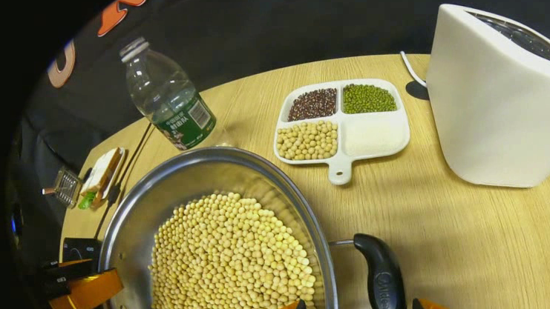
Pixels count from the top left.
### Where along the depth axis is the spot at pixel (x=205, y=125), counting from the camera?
10.1 inches.

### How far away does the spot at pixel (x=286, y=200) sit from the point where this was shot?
6.6 inches.

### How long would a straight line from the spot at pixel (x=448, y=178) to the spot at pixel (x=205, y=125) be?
10.2 inches.

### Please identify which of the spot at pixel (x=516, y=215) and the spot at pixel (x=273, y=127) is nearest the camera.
The spot at pixel (x=516, y=215).

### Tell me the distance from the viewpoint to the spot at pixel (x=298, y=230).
7.2 inches.

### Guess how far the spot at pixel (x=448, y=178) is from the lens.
7.1 inches.

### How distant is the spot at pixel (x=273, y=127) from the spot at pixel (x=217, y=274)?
8.4 inches.

